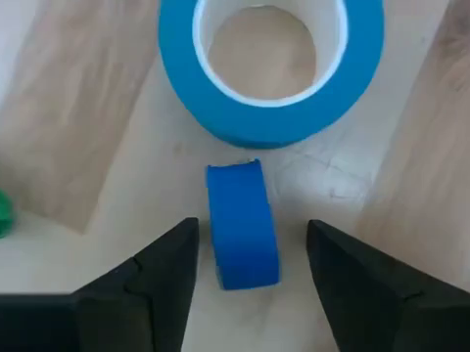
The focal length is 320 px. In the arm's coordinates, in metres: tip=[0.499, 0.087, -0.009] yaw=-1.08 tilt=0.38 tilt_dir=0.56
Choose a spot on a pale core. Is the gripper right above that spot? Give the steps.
Pale core: at (271, 59)
Spot straight below the gripper: (254, 232)
Error right in the image ≈ 0.005 m
Error up in the image ≈ 0.058 m
Image right, in the arm's axes = (cos(yaw), sin(yaw)) = (cos(-1.08), sin(-1.08)) = (0.471, -0.882)
Image up, in the arm's axes = (-sin(yaw), cos(yaw)) = (0.882, 0.471)
Move = error right × image right + error up × image up = 0.005 × (0.471, -0.882) + 0.058 × (0.882, 0.471) = (0.054, 0.023) m
Goal = tip + move = (0.499, 0.087) + (0.054, 0.023) = (0.553, 0.110) m
Distance to move = √(0.054² + 0.023²) = 0.059 m
Lined up (within 0.02 m)? 0.059 ≥ 0.02, so no
